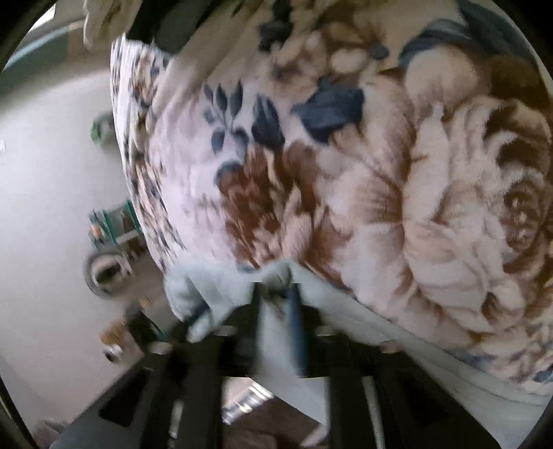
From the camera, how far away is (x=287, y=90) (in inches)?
4.68

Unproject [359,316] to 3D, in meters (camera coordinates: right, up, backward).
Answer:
(0.066, -0.057, -0.145)

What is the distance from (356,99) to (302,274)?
13.4cm

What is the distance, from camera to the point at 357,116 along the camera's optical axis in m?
0.098

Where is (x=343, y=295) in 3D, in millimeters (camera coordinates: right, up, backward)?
(55, -42, -154)

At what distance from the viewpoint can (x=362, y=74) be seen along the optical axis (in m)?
0.083

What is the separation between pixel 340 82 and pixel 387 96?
0.100 feet

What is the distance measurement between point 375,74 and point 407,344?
17.4 centimetres

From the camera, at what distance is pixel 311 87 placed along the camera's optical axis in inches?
4.23

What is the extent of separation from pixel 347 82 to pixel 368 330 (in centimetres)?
16.8

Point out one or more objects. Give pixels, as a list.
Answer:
- pants (276, 331)

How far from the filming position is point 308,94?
0.111 meters

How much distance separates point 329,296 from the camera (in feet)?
0.524

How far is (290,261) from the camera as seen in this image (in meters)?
0.178

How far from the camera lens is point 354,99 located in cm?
9.5
